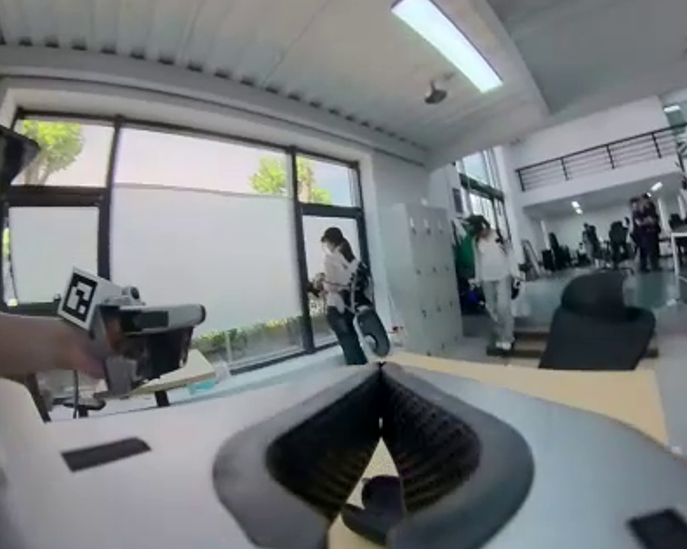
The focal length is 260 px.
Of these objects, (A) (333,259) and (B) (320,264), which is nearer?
(A) (333,259)

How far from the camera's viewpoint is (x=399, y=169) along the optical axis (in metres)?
3.313

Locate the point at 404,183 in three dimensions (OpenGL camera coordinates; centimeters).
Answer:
(81.3, 123.6, -336.5)

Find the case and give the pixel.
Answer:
[373, 497]

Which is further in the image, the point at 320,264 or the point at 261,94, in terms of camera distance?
the point at 320,264

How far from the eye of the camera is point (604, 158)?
2835 millimetres

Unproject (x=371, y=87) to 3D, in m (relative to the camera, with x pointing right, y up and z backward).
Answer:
(0.223, 1.779, -2.134)

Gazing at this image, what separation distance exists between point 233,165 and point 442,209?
2450mm

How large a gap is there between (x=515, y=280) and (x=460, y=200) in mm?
2225

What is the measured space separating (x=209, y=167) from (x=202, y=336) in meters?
1.535

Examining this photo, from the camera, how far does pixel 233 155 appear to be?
2416 millimetres

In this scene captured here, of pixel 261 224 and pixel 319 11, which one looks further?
pixel 261 224

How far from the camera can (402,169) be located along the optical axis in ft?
10.998

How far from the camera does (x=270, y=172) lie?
2638 millimetres

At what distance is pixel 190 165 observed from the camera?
2.186 m

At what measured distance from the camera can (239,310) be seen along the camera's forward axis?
2454 millimetres

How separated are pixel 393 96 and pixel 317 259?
6.311 ft

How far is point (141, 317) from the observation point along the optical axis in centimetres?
29.0
